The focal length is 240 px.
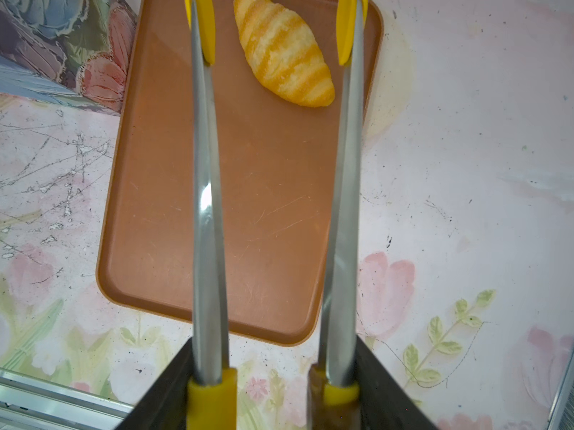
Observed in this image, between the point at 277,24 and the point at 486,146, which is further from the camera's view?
the point at 486,146

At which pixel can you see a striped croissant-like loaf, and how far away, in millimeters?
[283, 55], 232 millimeters

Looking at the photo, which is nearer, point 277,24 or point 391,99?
point 277,24

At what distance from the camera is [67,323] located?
28.9cm

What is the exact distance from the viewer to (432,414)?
12.62 inches

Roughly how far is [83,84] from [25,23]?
5.4cm

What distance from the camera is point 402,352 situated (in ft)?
1.026

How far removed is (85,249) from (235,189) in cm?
20.2

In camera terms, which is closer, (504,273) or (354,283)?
(354,283)

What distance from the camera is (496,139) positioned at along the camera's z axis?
0.976ft

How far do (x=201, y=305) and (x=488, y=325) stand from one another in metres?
0.377

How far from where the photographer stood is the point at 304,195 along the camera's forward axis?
28.7cm

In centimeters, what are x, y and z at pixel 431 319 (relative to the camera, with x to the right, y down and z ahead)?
(17.5, 11.9, 31.1)

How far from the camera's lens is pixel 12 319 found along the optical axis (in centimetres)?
28.5

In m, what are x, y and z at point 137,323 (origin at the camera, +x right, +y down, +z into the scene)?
(-0.189, 0.128, 0.294)

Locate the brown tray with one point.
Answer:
(226,223)

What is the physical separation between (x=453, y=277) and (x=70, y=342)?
484 millimetres

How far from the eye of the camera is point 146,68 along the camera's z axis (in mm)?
267

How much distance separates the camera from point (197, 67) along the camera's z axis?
77mm
